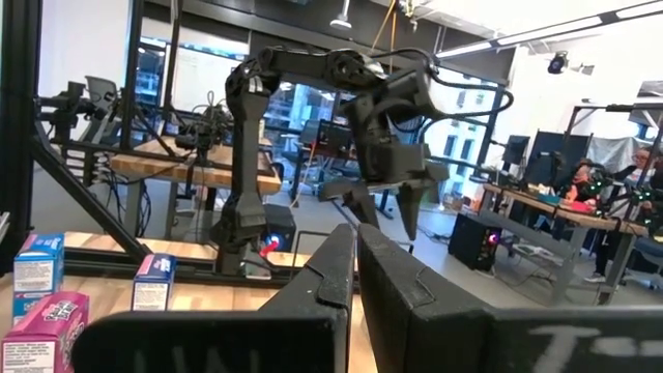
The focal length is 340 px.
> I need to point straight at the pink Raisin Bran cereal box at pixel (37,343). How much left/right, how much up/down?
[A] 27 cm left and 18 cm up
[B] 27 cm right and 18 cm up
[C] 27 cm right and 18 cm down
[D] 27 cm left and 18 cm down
D
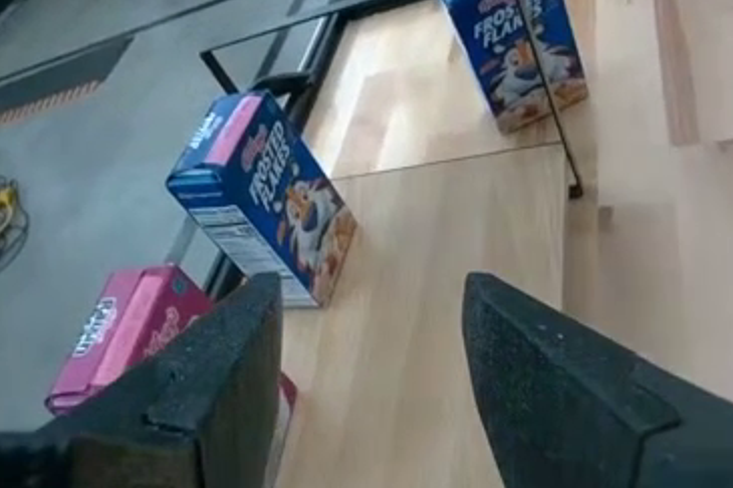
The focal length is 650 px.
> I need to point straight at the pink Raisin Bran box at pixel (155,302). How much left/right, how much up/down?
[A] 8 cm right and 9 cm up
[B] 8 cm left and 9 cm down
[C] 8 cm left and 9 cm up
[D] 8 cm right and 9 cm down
B
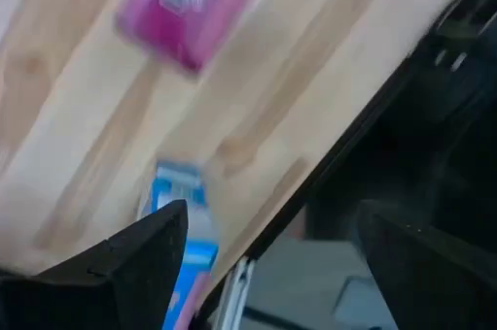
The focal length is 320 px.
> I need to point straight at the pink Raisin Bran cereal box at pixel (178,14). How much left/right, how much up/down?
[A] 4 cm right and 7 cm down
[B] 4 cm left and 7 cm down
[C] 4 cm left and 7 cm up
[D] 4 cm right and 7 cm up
C
